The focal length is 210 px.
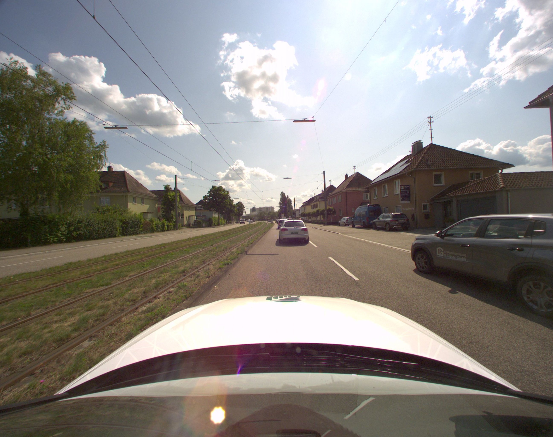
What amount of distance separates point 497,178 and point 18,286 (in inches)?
948

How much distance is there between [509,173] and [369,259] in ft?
51.4

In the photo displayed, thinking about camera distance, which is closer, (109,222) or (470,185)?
(470,185)

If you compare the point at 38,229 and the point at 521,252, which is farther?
the point at 38,229

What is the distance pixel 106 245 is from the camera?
17588mm

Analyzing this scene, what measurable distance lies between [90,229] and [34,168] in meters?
7.69

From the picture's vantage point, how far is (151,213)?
3739 cm

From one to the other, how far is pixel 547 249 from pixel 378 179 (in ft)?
83.4

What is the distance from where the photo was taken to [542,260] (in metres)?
3.15

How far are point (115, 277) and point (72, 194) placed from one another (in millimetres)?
19636

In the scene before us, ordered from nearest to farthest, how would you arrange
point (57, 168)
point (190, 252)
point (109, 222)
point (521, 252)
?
point (521, 252) → point (190, 252) → point (57, 168) → point (109, 222)

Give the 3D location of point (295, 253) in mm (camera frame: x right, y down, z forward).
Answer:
(658, 1562, 9087)

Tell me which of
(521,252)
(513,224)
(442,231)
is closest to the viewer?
(521,252)

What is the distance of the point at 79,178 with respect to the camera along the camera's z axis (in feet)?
63.3

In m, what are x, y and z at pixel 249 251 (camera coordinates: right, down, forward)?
(-1.42, 1.59, 9.70)

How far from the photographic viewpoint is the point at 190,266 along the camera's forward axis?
6.75 m

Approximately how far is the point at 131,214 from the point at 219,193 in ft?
105

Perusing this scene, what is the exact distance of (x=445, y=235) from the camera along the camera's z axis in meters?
5.05

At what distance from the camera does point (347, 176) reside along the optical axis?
50.4 meters

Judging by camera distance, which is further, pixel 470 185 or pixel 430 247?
pixel 470 185

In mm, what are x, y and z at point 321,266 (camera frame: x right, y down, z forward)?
(1307, 1535, 6553)

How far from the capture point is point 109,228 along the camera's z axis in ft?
79.3

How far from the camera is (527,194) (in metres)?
13.0
